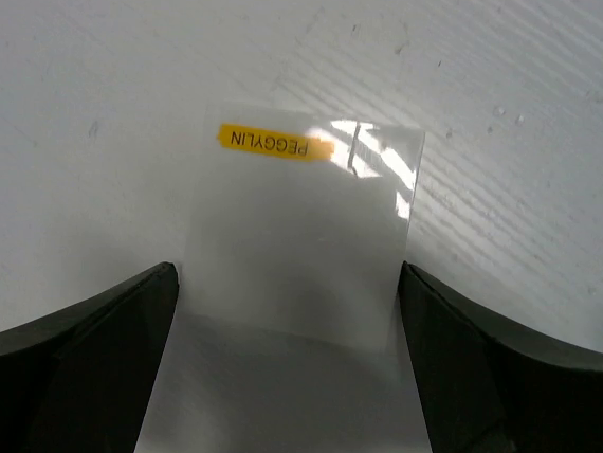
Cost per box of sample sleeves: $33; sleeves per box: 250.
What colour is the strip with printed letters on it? The strip is yellow-orange.
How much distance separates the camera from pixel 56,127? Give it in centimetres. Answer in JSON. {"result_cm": 16.0}
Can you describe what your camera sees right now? A thin, clear or whitish square packet with a small printed label lies on a pale grey surface, with two dark gripper fingers at the bottom corners of the view.
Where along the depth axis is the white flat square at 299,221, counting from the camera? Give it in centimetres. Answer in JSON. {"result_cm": 15.0}
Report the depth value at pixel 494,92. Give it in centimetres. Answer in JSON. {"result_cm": 14.1}
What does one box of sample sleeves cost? One box of sample sleeves costs $33.
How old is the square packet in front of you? I can't tell from the photo.
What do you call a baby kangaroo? A joey.
